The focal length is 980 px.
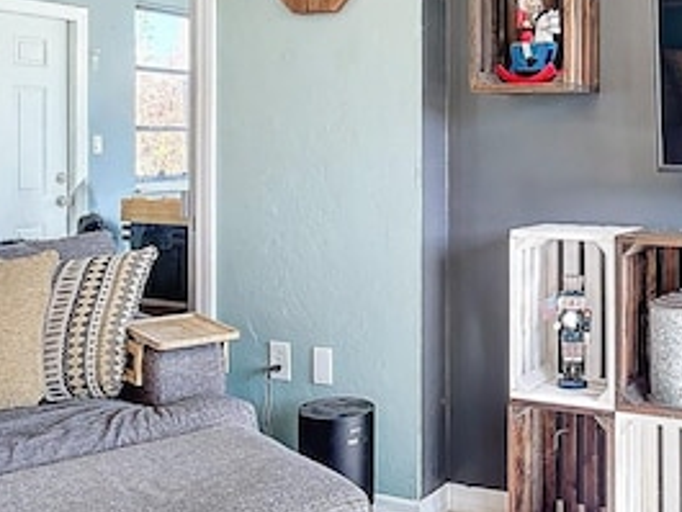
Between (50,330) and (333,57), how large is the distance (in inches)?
43.8

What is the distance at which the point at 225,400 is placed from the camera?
110 inches

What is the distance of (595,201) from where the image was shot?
9.21ft

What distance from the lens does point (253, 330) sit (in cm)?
335

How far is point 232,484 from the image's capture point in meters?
2.23

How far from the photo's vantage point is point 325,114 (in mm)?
3113

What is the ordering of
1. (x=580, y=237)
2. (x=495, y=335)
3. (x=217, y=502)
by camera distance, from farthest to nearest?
(x=495, y=335) → (x=580, y=237) → (x=217, y=502)

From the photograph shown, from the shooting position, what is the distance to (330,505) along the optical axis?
2177 mm

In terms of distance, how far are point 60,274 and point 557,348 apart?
1.40m

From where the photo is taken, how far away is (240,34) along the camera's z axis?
3.27 m

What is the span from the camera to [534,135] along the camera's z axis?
9.51 ft

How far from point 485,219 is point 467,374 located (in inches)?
19.1

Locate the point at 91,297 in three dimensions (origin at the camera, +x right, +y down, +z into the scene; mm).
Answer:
(-667, 99, 2900)

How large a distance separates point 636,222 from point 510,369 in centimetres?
55

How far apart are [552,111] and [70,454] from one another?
61.0 inches

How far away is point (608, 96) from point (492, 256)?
62 centimetres

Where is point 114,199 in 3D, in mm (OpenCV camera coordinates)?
(-809, -221, 3800)

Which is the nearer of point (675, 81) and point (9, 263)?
point (675, 81)

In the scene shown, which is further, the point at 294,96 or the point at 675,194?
the point at 294,96

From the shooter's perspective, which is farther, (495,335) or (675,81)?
(495,335)

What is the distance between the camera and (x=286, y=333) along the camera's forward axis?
3.27 meters

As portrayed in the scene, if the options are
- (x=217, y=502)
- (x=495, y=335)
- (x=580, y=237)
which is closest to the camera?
(x=217, y=502)

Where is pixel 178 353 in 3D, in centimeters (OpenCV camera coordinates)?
(-42, 25, 281)
